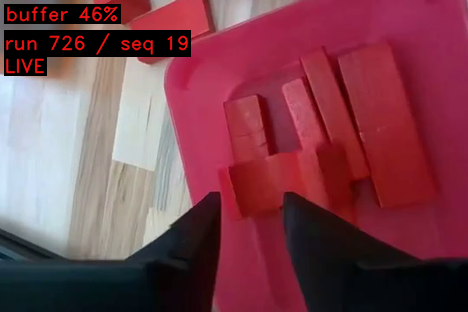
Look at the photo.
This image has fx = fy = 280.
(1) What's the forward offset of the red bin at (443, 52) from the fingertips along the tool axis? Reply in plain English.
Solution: Looks like 2.7 inches.
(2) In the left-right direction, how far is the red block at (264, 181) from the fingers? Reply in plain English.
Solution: Something like 0.4 inches to the right.
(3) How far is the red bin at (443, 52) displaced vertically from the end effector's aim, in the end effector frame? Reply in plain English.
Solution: It's 2.3 inches up.
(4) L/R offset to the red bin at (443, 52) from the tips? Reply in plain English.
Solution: That's 4.4 inches to the right.
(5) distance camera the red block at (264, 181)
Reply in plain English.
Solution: 5.9 inches.
